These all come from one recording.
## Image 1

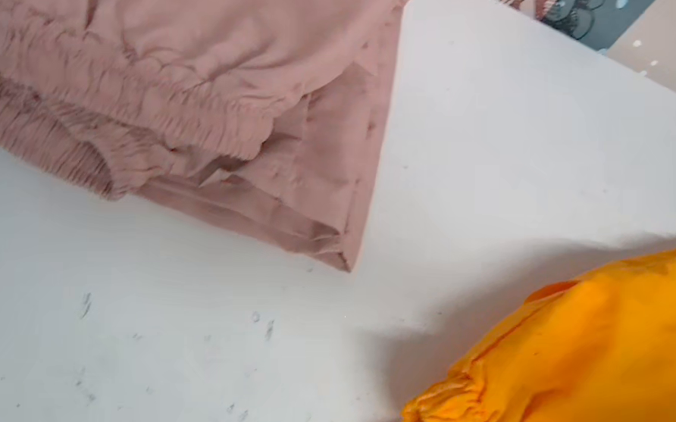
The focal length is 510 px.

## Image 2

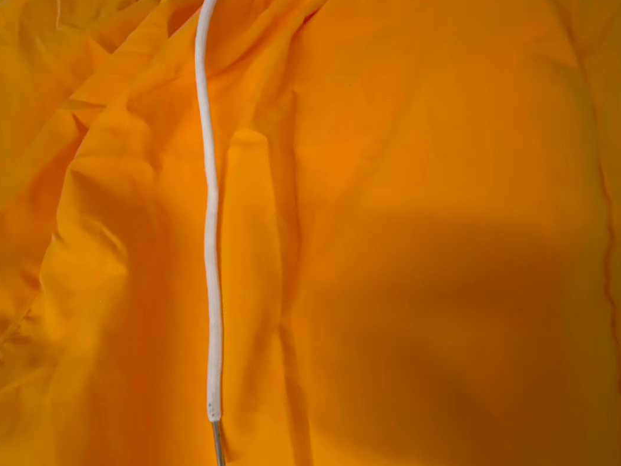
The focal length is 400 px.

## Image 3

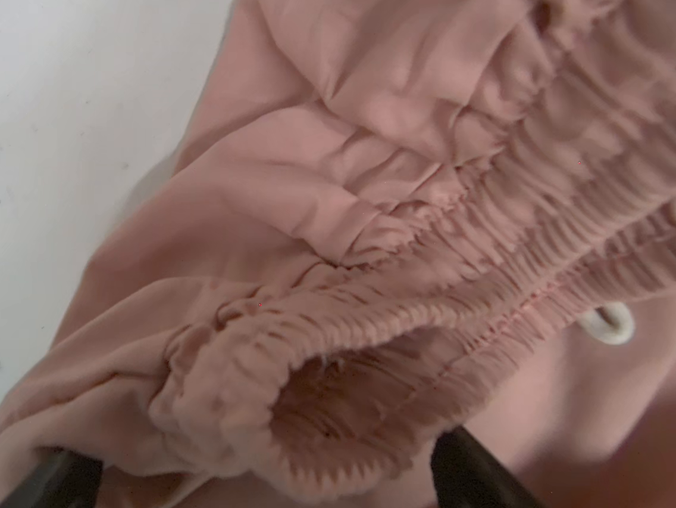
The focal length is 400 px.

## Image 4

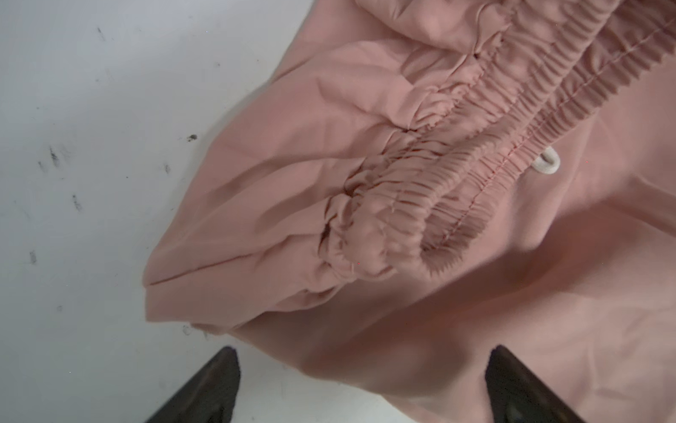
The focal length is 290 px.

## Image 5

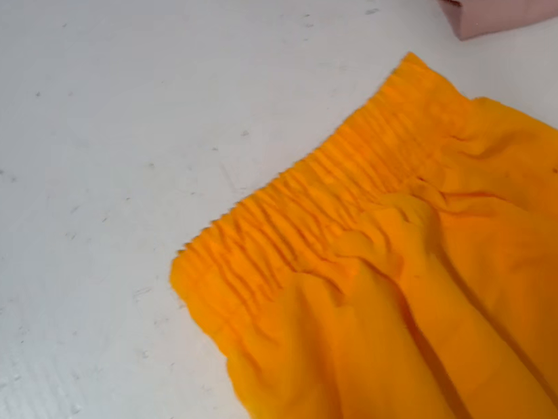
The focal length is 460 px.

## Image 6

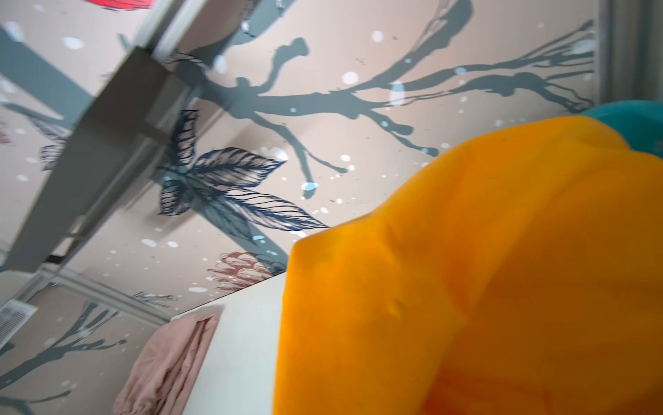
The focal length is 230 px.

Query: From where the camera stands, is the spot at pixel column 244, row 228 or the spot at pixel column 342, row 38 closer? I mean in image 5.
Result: the spot at pixel column 244, row 228
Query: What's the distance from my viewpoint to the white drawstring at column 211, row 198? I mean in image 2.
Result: ~17.8 centimeters
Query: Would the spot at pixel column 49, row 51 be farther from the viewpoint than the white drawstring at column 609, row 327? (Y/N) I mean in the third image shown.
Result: Y
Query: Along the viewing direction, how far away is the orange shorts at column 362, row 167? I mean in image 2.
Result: ~17.6 centimeters
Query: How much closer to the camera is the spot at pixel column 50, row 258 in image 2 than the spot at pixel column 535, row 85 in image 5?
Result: 11.5 centimeters
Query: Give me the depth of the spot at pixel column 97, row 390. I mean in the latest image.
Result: ~66.7 centimeters
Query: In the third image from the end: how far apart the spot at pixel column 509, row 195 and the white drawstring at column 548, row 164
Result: ~2.1 centimeters
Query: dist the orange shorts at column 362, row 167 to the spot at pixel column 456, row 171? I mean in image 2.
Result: ~3.9 centimeters
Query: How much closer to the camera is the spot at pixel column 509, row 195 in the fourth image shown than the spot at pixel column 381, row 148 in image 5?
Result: 8.3 centimeters
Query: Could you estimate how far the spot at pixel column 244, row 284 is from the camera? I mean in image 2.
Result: ~16.8 centimeters
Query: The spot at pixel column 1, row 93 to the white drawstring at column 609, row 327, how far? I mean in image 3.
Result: ~30.1 centimeters
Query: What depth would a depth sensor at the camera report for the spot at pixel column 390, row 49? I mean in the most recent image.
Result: ~27.5 centimeters
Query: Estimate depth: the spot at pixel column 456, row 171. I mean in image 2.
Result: ~16.3 centimeters
